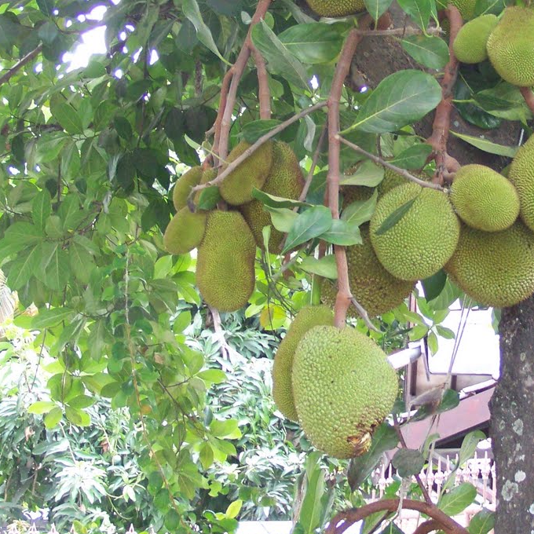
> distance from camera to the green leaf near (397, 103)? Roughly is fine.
2.6m
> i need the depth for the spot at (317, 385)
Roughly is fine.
2.4m
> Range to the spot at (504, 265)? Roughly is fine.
2.7m
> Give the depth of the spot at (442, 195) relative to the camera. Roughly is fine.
2.6m
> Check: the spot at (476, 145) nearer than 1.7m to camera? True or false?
false
